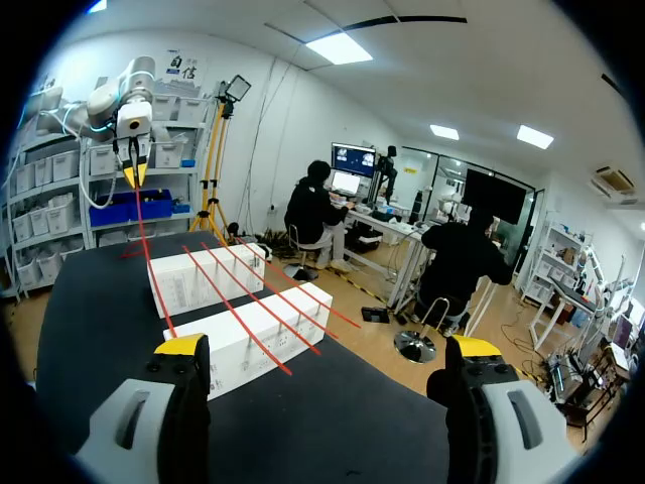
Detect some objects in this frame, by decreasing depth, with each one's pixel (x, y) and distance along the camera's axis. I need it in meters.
- computer monitor: [343, 182], 2.569 m
- computer monitor: [358, 160], 2.353 m
- round metal stool: [416, 347], 1.416 m
- white storage bin: [191, 110], 1.290 m
- white cardboard box: [183, 287], 0.355 m
- white cardboard box: [236, 360], 0.238 m

